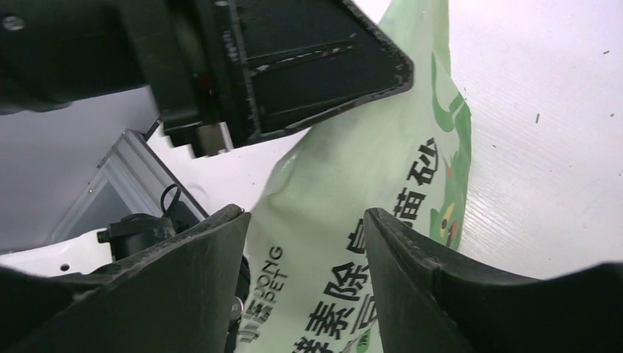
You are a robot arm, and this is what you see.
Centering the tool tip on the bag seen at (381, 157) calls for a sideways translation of 37 mm to the right.
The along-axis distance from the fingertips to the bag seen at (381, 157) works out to 23 mm.
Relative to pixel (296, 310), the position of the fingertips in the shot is higher.
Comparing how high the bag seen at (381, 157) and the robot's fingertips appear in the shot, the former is higher.
